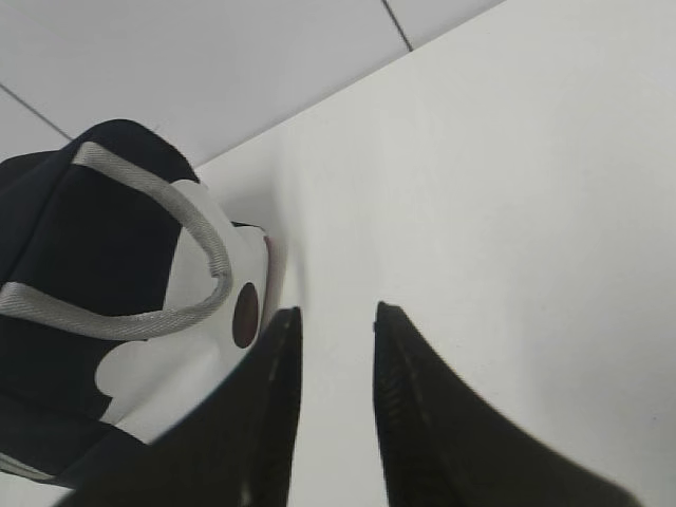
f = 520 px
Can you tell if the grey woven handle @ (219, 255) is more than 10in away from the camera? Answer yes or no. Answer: Yes
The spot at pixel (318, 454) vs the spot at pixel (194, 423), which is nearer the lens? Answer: Comparing how far the spot at pixel (318, 454) and the spot at pixel (194, 423) are from the camera, the nearer is the spot at pixel (194, 423).
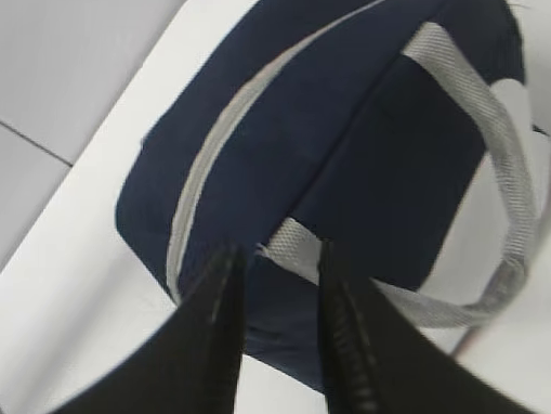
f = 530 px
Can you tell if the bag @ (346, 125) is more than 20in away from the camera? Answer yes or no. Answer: No
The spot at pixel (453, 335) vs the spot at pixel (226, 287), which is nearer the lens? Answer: Comparing how far the spot at pixel (453, 335) and the spot at pixel (226, 287) are from the camera, the nearer is the spot at pixel (226, 287).
